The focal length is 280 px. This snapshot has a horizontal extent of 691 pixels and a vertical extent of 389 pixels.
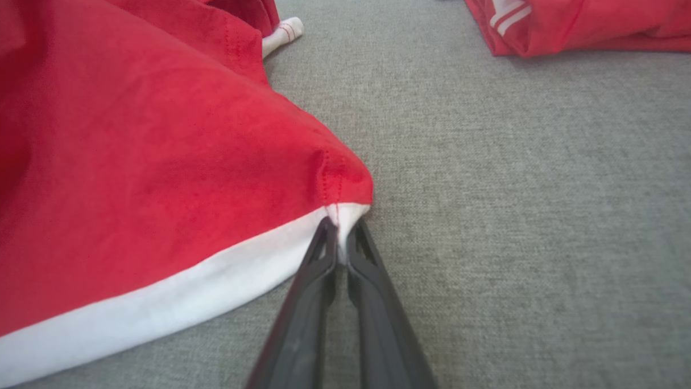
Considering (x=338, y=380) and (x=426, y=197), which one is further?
(x=426, y=197)

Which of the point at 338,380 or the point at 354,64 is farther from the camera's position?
the point at 354,64

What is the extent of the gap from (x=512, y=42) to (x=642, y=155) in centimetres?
7.1

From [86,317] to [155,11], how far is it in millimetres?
128

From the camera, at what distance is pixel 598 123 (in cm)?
10.8

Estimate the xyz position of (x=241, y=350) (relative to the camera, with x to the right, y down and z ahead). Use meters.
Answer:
(-0.029, 0.043, 0.077)

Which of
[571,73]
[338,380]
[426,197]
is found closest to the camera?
[338,380]

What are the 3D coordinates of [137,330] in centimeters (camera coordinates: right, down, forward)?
(-5.9, 3.9, 7.9)

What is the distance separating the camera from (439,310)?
3.10 inches

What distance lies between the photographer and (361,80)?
13.3cm

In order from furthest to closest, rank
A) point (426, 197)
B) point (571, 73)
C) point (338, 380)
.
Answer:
point (571, 73)
point (426, 197)
point (338, 380)

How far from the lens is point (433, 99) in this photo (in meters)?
0.122

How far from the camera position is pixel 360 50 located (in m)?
0.150

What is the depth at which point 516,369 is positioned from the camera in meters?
0.070

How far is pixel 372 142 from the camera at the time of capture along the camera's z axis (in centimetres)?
11.1

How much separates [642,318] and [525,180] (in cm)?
5.0

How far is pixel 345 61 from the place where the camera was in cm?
14.4

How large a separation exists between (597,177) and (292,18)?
0.173 m

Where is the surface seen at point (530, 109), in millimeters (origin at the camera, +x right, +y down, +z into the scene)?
(78, -36, 114)

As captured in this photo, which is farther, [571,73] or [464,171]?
[571,73]

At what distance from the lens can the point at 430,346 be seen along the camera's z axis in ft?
0.245

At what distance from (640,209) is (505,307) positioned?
2.38 inches

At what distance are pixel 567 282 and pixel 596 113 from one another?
0.255ft
